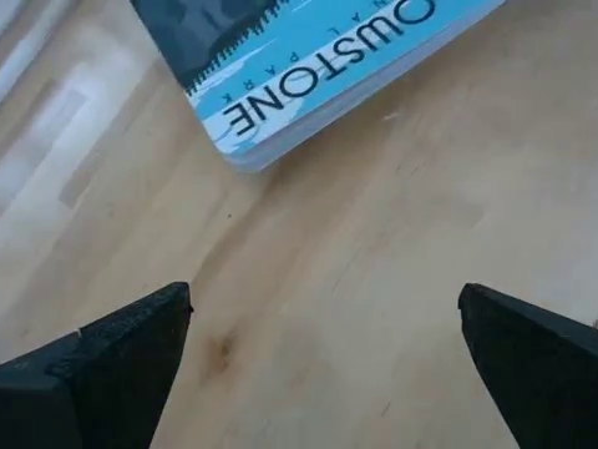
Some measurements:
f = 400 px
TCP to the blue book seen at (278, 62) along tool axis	3.3 in
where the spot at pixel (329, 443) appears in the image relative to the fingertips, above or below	below
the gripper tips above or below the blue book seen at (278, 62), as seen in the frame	below
